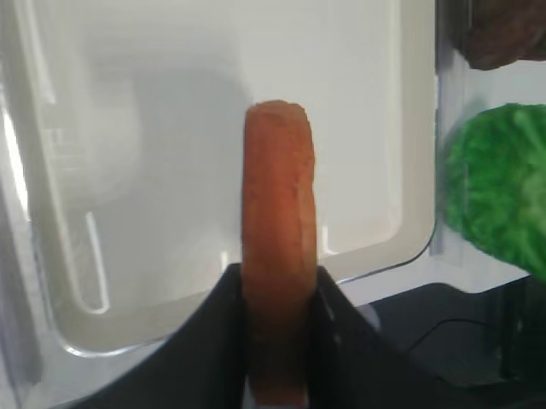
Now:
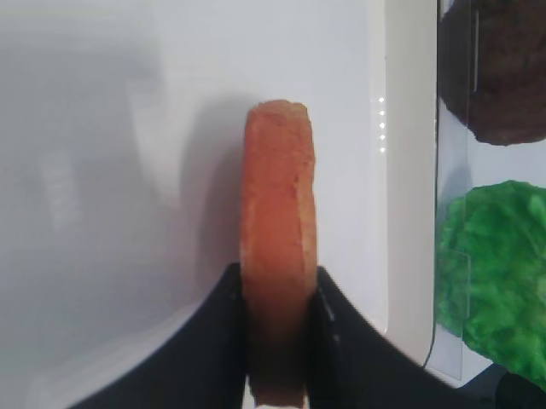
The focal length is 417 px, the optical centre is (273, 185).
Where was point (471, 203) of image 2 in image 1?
[476, 124]
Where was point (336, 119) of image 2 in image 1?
[354, 50]
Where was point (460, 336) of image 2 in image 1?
[468, 238]
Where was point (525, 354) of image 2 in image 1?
[516, 245]
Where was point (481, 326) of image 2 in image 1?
[483, 226]
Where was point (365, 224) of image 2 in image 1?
[379, 132]
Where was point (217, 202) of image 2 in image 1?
hidden
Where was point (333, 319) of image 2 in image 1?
on the gripper
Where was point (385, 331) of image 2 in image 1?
[396, 220]
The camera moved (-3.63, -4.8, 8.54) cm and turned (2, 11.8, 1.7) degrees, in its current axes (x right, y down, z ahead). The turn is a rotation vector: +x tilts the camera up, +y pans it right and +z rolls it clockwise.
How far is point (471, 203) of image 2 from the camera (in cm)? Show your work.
Match in image 1: (476, 124)
Lens distortion: small
Without the rotation = (476, 124) rotated by (-2, -11.8, -1.7) degrees = (376, 138)
Shift in x = 376 - 471 = -95 px
Pixels from centre = 376 - 273 = 103 px
Depth = (focal length · move right - pixels from centre · move ahead) / shift = (417 · (-3.63) - 103 · 8.54) / (-95) = (-1513.71 - 879.62) / (-95) = -2393.33 / (-95) = 25.2 cm
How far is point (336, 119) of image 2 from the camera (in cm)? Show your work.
Match in image 1: (354, 50)
Lens distortion: small
Without the rotation = (354, 50) rotated by (-2, -11.8, -1.7) degrees = (263, 67)
Shift in x = 263 - 336 = -73 px
Pixels from centre = 263 - 273 = -10 px
Depth = (focal length · move right - pixels from centre · move ahead) / shift = (417 · (-3.63) - (-10) · 8.54) / (-73) = (-1513.71 - (-85.4)) / (-73) = -1428.31 / (-73) = 19.6 cm
